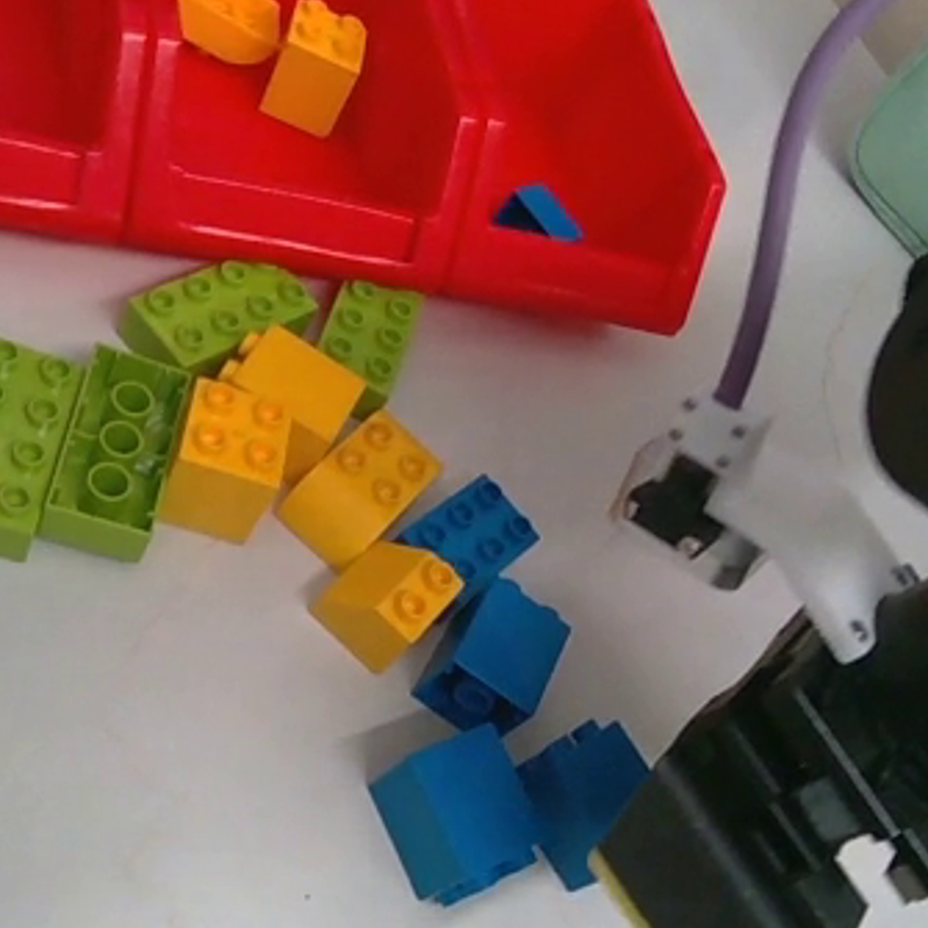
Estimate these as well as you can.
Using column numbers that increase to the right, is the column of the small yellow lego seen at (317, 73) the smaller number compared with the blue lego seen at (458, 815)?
yes
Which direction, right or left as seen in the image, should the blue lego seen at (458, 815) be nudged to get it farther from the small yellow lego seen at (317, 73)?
right
